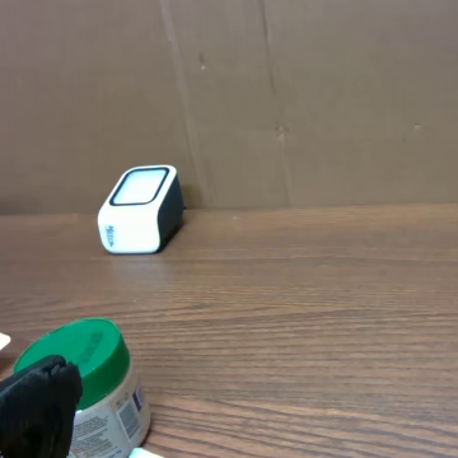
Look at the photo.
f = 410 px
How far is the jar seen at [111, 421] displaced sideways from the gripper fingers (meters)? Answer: The left-right offset of the jar seen at [111, 421] with respect to the end effector is 0.116 m left.
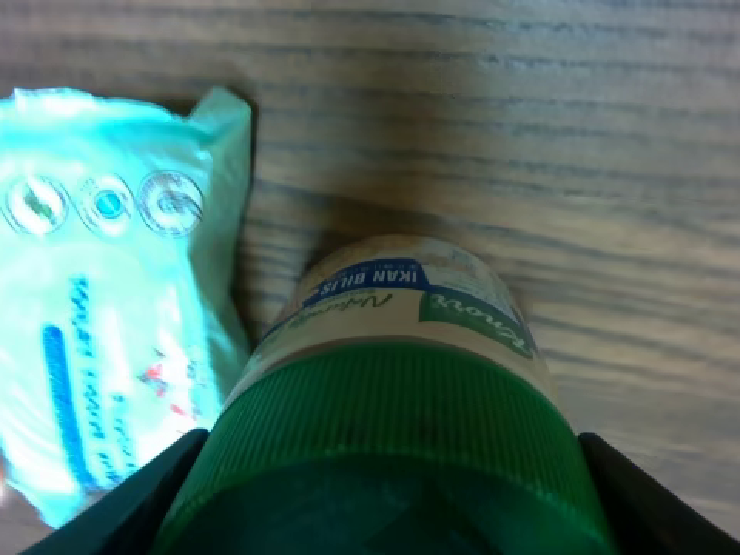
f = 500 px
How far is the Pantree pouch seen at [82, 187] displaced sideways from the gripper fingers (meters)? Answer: The left-right offset of the Pantree pouch seen at [82, 187] with respect to the end effector is 0.070 m left.
